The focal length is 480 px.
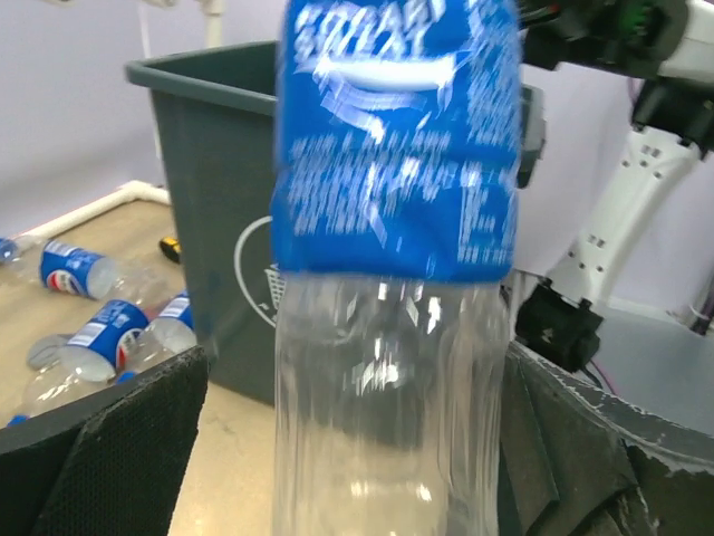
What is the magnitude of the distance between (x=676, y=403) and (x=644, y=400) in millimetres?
43

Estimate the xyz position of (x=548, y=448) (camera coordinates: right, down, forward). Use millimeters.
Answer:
(41, 38, 100)

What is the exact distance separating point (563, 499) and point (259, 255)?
357 mm

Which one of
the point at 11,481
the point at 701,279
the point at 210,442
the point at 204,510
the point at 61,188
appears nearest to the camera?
the point at 11,481

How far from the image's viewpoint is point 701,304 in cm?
73.9

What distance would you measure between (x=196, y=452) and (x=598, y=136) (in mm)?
685

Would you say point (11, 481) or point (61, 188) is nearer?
point (11, 481)

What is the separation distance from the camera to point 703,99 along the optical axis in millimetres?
431

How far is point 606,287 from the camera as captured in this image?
49.7cm

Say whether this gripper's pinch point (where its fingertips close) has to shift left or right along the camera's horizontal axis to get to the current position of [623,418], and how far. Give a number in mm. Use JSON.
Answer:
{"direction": "right", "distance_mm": 49}

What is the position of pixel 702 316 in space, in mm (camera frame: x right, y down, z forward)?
(553, 78, 738)

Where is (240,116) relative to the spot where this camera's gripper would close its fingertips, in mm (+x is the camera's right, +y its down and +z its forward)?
(-84, -135, 205)

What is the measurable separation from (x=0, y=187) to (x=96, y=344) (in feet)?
1.218

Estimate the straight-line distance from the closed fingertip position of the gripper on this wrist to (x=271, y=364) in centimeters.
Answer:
36.6

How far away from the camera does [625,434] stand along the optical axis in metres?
0.076

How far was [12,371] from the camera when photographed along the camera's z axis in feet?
1.809

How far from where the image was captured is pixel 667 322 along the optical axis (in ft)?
2.492

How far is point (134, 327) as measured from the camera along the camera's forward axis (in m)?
0.553

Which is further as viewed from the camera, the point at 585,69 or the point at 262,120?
the point at 585,69

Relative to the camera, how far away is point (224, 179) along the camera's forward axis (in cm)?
39.3

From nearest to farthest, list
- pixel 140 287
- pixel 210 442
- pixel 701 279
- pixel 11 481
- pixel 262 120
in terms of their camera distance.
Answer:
pixel 11 481 < pixel 262 120 < pixel 210 442 < pixel 140 287 < pixel 701 279

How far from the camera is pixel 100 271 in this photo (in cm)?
65.3

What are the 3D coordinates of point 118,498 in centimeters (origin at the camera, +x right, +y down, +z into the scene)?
(-4.6, 4.5, 9.5)

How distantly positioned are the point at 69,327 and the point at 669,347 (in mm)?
843

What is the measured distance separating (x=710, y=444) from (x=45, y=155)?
906 mm

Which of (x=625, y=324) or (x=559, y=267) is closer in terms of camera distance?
(x=559, y=267)

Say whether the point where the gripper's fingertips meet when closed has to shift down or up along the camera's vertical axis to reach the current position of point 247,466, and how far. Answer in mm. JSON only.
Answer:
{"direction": "down", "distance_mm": 170}
